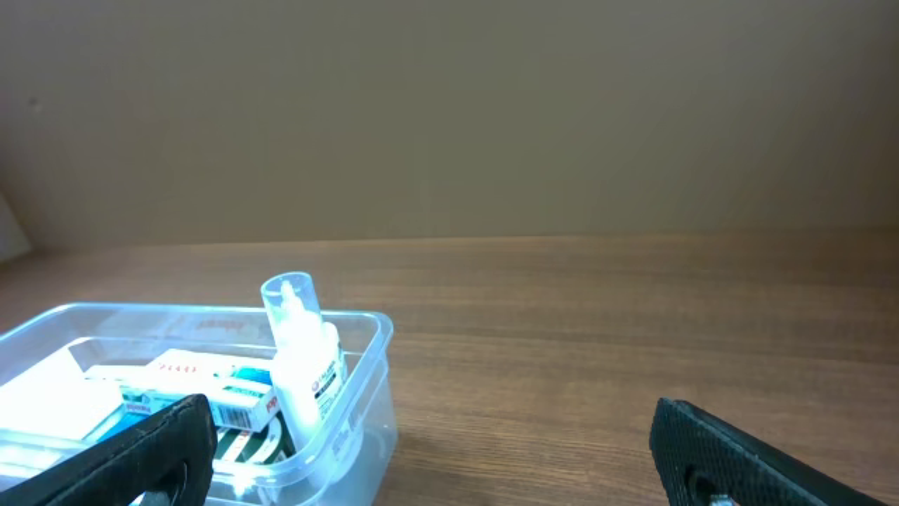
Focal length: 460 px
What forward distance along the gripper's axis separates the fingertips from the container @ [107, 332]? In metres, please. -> Approx. 0.256 m.
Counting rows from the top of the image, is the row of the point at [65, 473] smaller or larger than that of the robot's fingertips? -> The row number is larger for the point at [65, 473].
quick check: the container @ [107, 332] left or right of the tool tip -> Left, judging by the image.
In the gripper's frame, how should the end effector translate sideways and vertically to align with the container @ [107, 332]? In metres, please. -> The gripper should go 0.297 m to the left and 0.157 m down.
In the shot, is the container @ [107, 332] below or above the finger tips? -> The container @ [107, 332] appears above the finger tips in the shot.
